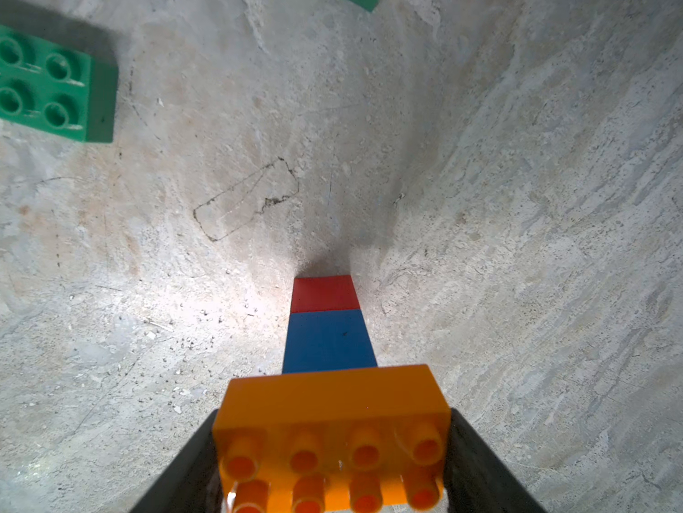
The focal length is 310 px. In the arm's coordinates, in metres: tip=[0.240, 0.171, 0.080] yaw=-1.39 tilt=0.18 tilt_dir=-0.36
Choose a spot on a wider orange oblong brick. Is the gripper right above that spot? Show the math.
Wider orange oblong brick: at (334, 398)
Going straight down, the gripper lands at: (331, 427)
Error right in the picture ≈ 0.000 m
Error up in the picture ≈ 0.015 m
Picture right, in the arm's axes = (cos(yaw), sin(yaw)) = (cos(-1.39), sin(-1.39)) = (0.180, -0.984)
Picture up, in the arm's axes = (-sin(yaw), cos(yaw)) = (0.984, 0.180)
Move = error right · picture right + error up · picture up = 0.000 · (0.180, -0.984) + 0.015 · (0.984, 0.180) = (0.015, 0.003) m
Target = tip + move = (0.240, 0.171) + (0.015, 0.003) = (0.255, 0.174) m
Distance to move = √(0.015² + 0.003²) = 0.015 m
Lined up (within 0.02 m)? 0.015 < 0.02, so yes
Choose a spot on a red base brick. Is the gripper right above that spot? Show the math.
Red base brick: at (325, 292)
Going straight down, the gripper lands at: (331, 427)
Error right in the picture ≈ 0.002 m
Error up in the picture ≈ 0.013 m
Picture right, in the arm's axes = (cos(yaw), sin(yaw)) = (cos(-1.39), sin(-1.39)) = (0.180, -0.984)
Picture up, in the arm's axes = (-sin(yaw), cos(yaw)) = (0.984, 0.180)
Move = error right · picture right + error up · picture up = 0.002 · (0.180, -0.984) + 0.013 · (0.984, 0.180) = (0.013, 0.000) m
Target = tip + move = (0.240, 0.171) + (0.013, 0.000) = (0.253, 0.171) m
Distance to move = √(0.013² + 0.000²) = 0.013 m
Lined up (within 0.02 m)? 0.013 < 0.02, so yes
